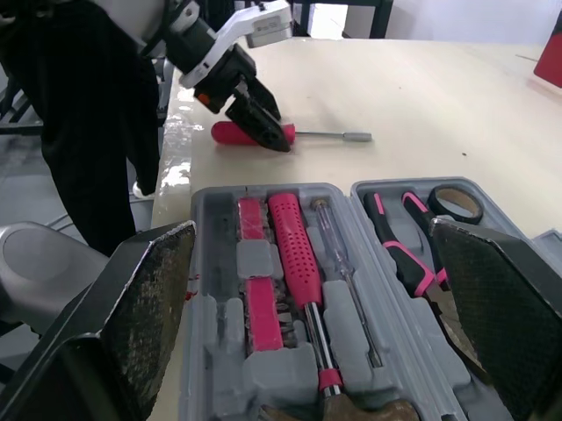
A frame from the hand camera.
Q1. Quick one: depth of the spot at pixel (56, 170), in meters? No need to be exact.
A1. I'd say 0.83 m.

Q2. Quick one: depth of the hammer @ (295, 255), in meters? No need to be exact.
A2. I'd say 0.23 m.

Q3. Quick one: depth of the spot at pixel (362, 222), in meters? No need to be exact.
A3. I'd say 0.25 m.

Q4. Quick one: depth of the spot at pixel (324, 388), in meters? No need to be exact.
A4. I'd say 0.17 m.

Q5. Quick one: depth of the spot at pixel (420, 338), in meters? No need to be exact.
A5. I'd say 0.19 m.

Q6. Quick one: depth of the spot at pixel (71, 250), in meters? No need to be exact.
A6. I'd say 0.34 m.

